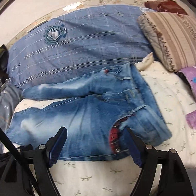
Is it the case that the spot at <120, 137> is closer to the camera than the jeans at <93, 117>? yep
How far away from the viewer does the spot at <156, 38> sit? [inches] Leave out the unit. 11.3
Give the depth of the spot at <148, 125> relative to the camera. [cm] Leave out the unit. 17.7
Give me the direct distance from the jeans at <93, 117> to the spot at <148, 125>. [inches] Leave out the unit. 5.5
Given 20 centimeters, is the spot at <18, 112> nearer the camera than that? nope
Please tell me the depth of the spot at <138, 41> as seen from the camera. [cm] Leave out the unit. 39.2
